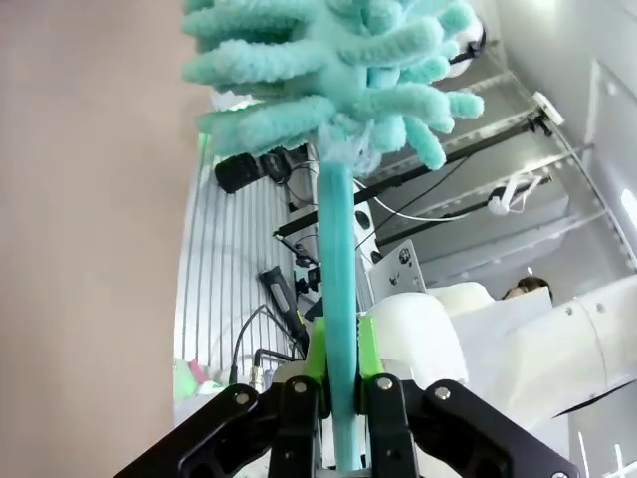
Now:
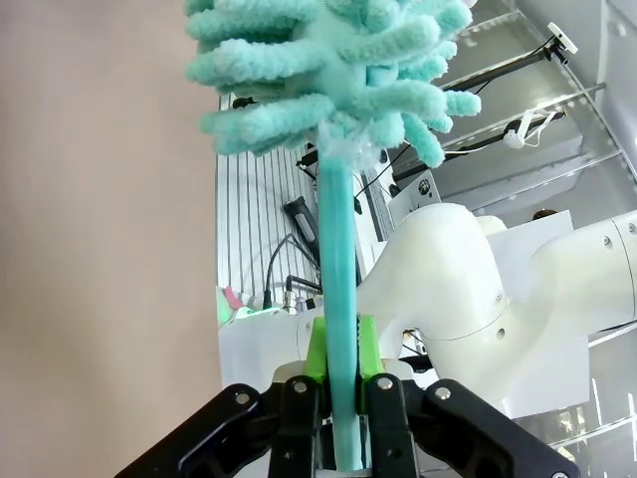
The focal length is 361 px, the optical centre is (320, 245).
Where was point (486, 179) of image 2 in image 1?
[471, 243]
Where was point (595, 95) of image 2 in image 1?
[582, 155]
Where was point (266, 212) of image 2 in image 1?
[239, 282]
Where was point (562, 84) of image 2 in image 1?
[550, 145]
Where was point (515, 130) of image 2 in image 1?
[499, 197]
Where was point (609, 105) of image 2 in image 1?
[596, 164]
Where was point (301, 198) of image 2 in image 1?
[276, 268]
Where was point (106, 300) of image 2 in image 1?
[60, 381]
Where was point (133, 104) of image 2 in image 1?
[101, 177]
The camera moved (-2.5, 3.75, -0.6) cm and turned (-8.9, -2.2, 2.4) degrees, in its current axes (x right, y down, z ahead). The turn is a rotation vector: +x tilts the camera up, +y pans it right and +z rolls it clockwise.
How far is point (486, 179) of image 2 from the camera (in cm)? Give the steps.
In image 1: (471, 243)
Lens distortion: too large to triangulate
Depth ~ 277.0 cm
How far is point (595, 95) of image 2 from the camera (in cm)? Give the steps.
In image 1: (582, 155)
Lens distortion: too large to triangulate
Depth ~ 231.2 cm
